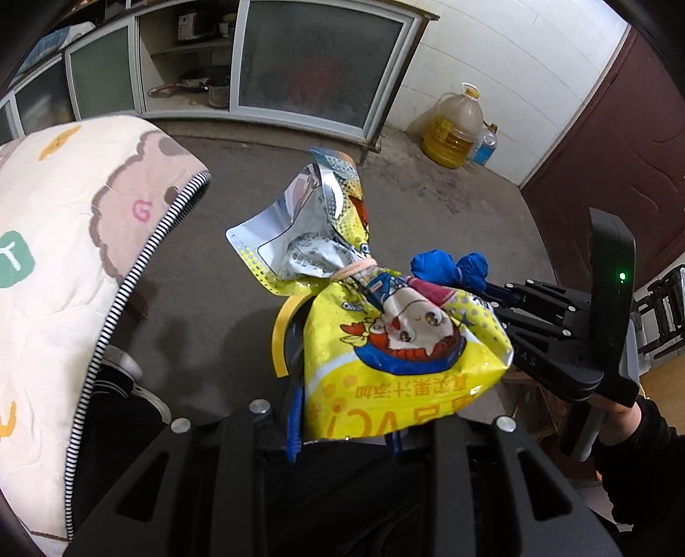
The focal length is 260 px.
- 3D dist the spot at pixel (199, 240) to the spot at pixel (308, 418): 79.6 centimetres.
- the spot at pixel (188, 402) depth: 51.3 centimetres.
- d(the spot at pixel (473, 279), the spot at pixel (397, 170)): 109.8 centimetres.
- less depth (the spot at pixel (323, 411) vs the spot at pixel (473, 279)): The spot at pixel (323, 411).
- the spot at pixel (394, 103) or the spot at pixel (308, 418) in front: The spot at pixel (308, 418).
